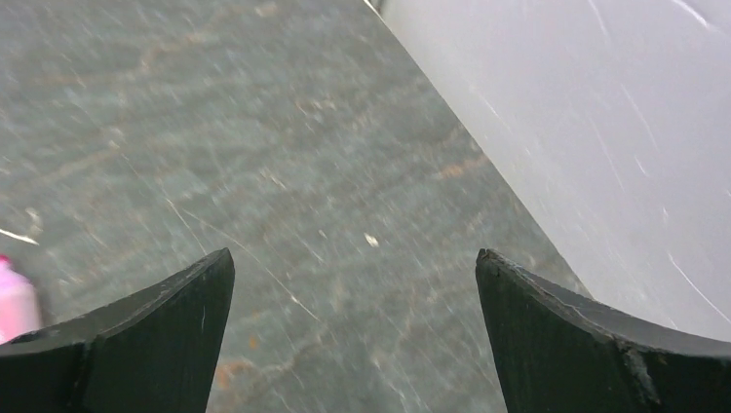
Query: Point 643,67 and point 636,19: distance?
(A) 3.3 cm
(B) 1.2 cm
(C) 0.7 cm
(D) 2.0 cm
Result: (A) 3.3 cm
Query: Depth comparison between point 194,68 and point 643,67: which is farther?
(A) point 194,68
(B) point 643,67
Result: (A) point 194,68
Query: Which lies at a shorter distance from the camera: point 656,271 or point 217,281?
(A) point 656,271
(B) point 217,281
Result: (B) point 217,281
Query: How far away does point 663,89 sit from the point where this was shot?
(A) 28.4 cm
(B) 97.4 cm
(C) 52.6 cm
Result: (A) 28.4 cm
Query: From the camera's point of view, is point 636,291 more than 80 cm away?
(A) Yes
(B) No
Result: (B) No
